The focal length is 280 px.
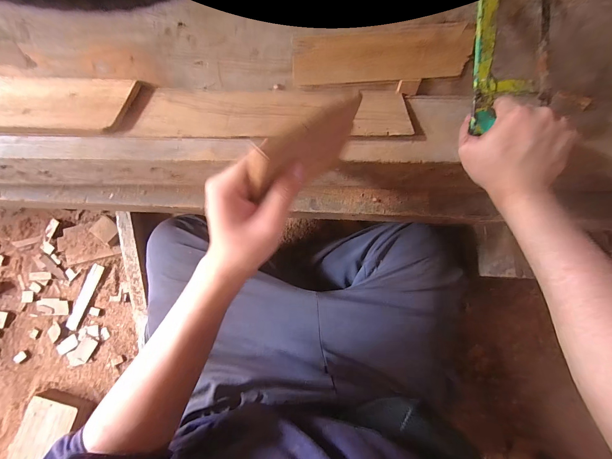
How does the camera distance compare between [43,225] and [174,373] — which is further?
[43,225]

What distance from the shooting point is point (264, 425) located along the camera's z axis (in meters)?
0.345

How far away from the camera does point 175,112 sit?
0.399 m

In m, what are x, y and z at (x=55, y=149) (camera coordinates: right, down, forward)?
(-0.322, -0.103, 0.361)

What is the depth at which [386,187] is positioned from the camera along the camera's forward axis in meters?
0.407

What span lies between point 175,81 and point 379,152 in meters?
0.325

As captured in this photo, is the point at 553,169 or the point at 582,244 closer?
the point at 582,244

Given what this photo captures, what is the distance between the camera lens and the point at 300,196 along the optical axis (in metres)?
0.409

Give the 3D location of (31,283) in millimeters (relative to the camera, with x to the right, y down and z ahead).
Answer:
(-667, 131, 682)

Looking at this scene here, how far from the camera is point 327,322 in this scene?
0.442 m

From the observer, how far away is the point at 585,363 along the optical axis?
9.49 inches

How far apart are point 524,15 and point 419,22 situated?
130mm

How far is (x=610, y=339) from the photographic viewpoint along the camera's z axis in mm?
229

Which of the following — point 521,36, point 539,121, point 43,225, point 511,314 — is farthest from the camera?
point 43,225

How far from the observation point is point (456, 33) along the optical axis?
0.387 meters

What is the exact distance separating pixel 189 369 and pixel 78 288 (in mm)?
568

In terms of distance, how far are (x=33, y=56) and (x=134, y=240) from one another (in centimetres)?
36.7

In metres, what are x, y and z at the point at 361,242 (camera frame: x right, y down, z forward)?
(0.109, 0.025, 0.555)

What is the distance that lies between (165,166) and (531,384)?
0.855 meters

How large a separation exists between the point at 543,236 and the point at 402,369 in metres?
0.268

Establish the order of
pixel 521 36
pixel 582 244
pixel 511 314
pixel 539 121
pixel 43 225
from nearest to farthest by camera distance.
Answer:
1. pixel 582 244
2. pixel 539 121
3. pixel 521 36
4. pixel 511 314
5. pixel 43 225

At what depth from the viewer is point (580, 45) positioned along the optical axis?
1.362ft

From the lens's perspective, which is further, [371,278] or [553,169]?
[371,278]
